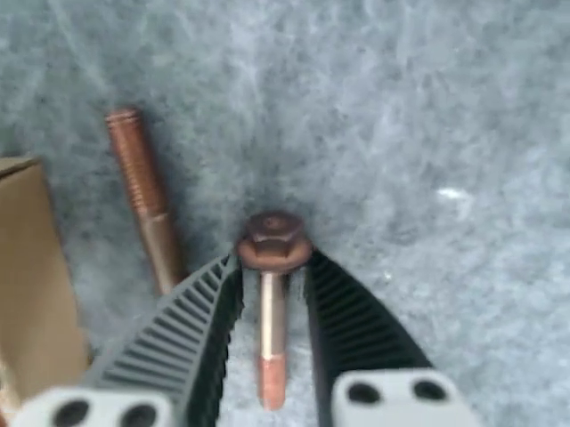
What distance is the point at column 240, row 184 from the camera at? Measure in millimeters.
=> 115
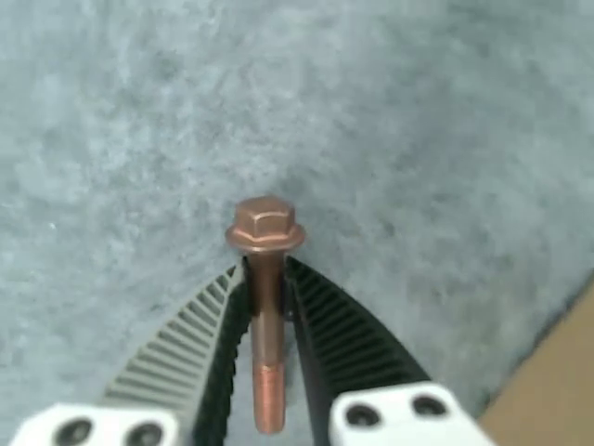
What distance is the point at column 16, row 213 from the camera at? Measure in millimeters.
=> 114
